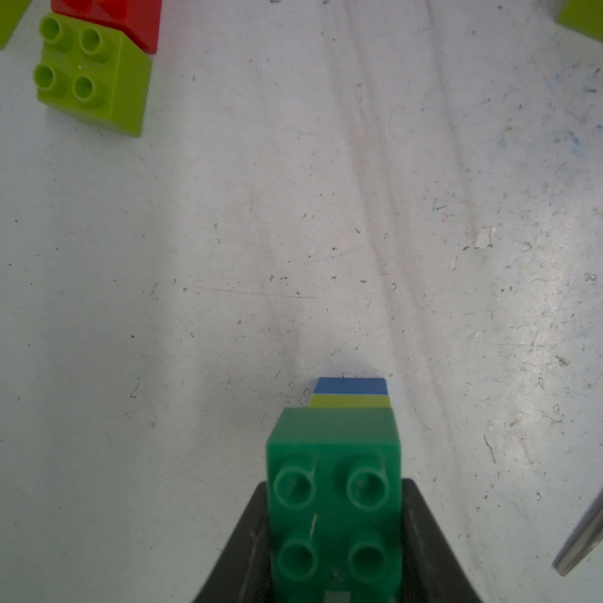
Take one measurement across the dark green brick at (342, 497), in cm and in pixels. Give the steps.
Actual size: about 2.9 cm
Edge pixels: (267, 497), (402, 497)
Apparent size = 402 - 267 = 135 px
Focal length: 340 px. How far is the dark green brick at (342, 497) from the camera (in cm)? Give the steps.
Distance from the camera = focal length * actual size / apparent size = 340 * 2.9 / 135 = 7.3 cm
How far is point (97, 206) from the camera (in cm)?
14.6
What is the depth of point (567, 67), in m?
0.131
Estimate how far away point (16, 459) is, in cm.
16.2
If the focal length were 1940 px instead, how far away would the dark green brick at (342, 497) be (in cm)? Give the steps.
Distance from the camera = focal length * actual size / apparent size = 1940 * 2.9 / 135 = 41.7 cm
